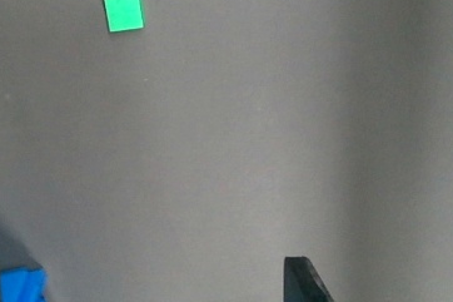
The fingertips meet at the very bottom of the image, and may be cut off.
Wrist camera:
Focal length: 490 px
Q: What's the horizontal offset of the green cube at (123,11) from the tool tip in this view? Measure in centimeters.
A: Left 4.3 cm.
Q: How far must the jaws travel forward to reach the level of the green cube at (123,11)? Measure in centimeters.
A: 35.0 cm.
